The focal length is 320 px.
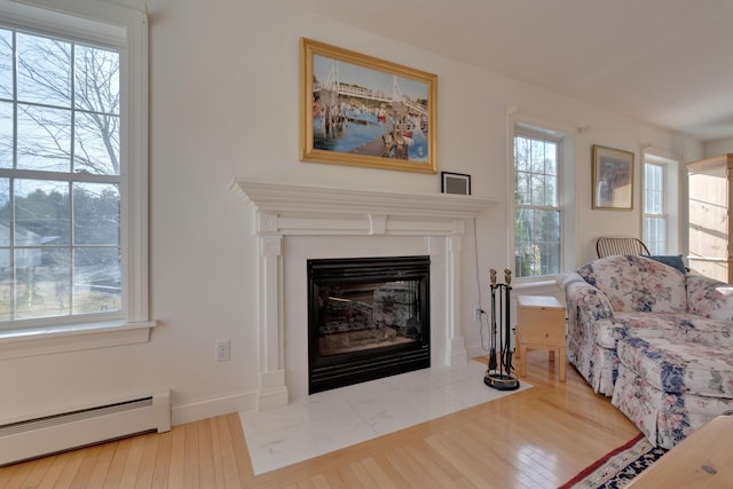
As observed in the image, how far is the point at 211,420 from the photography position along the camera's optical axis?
71.5 inches

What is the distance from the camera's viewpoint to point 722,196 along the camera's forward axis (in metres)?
3.91

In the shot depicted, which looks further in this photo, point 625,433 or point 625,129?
point 625,129

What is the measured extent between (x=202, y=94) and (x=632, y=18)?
9.20 feet

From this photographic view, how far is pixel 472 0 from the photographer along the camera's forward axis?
6.39 ft

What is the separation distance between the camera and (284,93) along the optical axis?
6.68 ft

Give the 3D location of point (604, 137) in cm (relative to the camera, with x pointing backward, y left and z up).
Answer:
(-365, -272, 122)

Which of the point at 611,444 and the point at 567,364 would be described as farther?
the point at 567,364

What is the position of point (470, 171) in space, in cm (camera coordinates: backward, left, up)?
(-276, -90, 63)

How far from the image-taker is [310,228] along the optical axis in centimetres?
207

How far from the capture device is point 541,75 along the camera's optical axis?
9.47 ft

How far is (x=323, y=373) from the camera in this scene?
2156 mm

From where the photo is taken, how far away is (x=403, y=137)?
242cm

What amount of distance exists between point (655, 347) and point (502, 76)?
7.95 ft

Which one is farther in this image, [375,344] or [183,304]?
[375,344]

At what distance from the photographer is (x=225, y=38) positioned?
189 cm

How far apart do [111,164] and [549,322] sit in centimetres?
297

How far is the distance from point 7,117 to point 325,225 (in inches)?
66.3

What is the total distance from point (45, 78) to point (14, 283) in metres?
1.06

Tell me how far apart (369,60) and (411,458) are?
96.2 inches

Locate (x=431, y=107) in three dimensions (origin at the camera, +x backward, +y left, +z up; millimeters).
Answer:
(-2521, -512, 1087)

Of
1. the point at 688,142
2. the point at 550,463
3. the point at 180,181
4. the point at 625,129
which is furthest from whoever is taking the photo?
the point at 688,142

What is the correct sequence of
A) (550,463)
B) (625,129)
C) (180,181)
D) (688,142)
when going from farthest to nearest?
1. (688,142)
2. (625,129)
3. (180,181)
4. (550,463)
